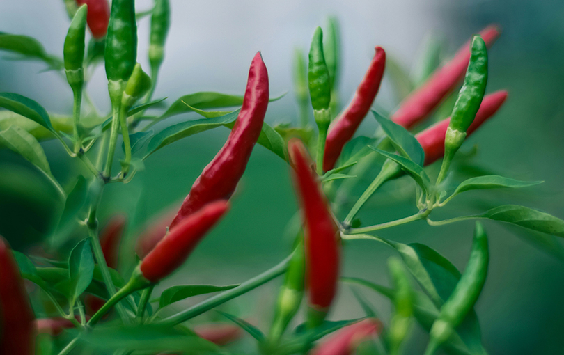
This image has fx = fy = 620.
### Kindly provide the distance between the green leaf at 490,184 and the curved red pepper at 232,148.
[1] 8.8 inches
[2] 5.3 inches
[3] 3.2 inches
[3]

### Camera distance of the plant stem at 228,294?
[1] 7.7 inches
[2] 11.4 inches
[1]

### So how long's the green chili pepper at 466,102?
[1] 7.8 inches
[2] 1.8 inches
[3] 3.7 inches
[2]

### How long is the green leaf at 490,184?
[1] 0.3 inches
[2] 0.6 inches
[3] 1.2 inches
[3]

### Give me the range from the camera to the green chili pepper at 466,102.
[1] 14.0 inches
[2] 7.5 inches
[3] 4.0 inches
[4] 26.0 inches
[2]

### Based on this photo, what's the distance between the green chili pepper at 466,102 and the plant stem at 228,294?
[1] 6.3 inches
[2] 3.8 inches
[2]

